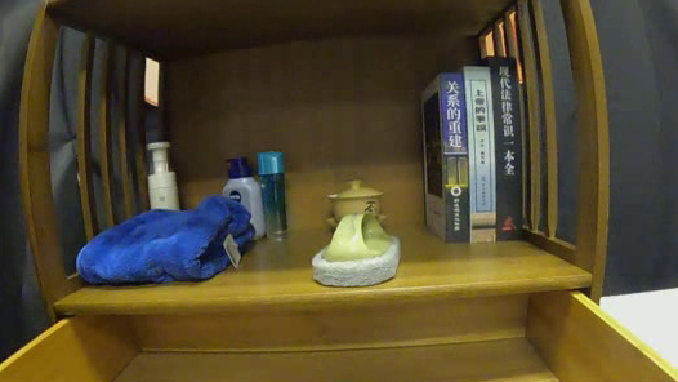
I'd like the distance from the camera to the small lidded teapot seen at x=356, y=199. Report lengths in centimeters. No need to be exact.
63 cm
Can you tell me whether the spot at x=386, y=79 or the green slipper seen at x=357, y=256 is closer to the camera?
the green slipper seen at x=357, y=256
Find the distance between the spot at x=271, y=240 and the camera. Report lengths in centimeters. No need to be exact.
65 cm
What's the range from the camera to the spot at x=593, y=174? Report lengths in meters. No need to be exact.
0.34 m
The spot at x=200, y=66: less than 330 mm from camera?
no
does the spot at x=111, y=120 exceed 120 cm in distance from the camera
no
